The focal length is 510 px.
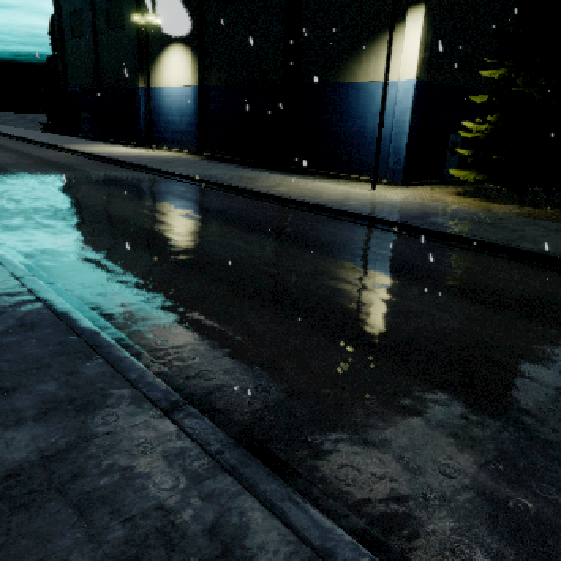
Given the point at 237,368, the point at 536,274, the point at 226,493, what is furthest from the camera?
the point at 536,274

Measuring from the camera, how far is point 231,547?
147 inches

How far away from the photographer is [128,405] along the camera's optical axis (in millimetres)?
5547

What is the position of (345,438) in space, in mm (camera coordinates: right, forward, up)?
(726, 5607, -1797)

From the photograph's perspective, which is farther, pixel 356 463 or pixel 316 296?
pixel 316 296

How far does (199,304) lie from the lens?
373 inches

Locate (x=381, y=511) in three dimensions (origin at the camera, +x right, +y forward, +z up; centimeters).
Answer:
(93, 455, -214)

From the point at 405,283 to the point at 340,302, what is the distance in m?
2.16

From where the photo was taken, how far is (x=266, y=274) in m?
11.5

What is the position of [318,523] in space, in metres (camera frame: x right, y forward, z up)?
(0.30, 3.97, -1.98)

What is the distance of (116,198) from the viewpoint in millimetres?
20549

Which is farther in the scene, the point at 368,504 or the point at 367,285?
the point at 367,285

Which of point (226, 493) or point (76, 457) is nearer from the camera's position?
point (226, 493)

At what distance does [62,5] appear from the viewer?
5889cm

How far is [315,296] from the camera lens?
1024 centimetres

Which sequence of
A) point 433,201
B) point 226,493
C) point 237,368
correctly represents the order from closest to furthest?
point 226,493 → point 237,368 → point 433,201

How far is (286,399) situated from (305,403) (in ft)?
0.84

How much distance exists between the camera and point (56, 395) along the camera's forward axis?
566 centimetres

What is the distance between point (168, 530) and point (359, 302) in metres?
6.79

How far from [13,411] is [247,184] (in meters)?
20.2

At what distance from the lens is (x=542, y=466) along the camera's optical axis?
17.4ft

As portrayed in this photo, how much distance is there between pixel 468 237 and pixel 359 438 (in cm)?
1093

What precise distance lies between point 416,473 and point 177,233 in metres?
11.5
